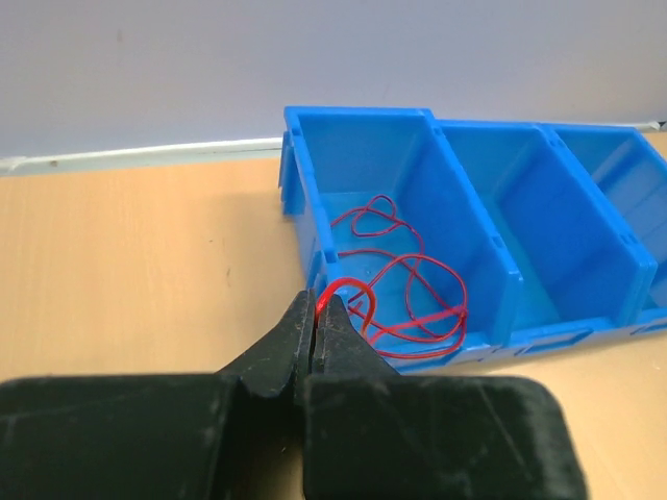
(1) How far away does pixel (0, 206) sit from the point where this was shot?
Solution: 38.9 cm.
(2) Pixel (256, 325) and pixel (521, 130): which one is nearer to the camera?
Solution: Pixel (256, 325).
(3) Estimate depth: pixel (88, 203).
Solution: 41.2 cm.
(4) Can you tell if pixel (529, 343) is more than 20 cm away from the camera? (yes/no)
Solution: Yes.
